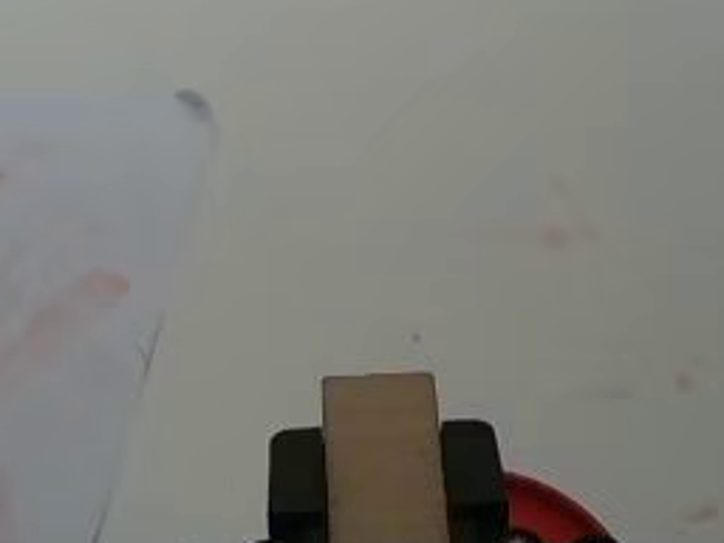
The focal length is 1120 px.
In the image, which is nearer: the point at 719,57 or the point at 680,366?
the point at 680,366

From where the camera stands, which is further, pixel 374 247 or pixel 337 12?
pixel 337 12

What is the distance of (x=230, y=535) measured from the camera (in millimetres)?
244

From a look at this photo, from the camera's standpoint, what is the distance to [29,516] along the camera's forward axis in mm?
246

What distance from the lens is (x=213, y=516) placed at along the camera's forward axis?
0.809 feet

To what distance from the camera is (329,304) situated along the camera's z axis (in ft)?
0.937

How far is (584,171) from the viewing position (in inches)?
12.46

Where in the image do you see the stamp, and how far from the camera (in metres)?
[383,527], 0.152 metres

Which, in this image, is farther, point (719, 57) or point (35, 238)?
point (719, 57)

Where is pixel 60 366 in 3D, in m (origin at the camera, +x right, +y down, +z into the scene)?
(-0.073, 0.023, 0.272)

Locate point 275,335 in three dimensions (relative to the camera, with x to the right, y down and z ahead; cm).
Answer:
(-2.1, 1.5, 27.9)

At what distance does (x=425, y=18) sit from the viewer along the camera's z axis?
358 mm

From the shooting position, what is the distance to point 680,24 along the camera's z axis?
13.92 inches

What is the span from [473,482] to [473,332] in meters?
0.126

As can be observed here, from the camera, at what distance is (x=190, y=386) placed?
0.269 metres

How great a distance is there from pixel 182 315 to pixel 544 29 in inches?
6.06

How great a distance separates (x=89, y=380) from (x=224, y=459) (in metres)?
0.040

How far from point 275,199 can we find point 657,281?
0.105m
